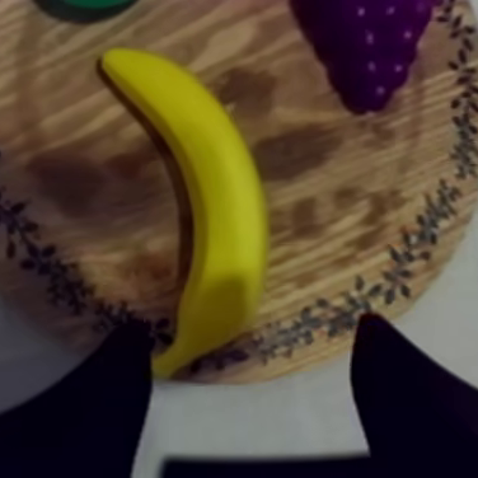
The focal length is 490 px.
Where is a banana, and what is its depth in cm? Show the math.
Pixel: (219, 204)
Edge pixels: (168, 60), (219, 346)
Size in the image = sqrt((219 - 168)^2 + (346 - 60)^2) = 291 px
Real size: about 13.9 cm
Distance from the camera = focal length * real size / size in the image = 490 * 13.9 / 291 = 23.4 cm
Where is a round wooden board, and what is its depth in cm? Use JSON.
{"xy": [73, 191], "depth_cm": 23.6}
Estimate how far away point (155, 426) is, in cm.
25.9
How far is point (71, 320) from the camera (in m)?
0.235
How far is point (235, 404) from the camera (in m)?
0.269
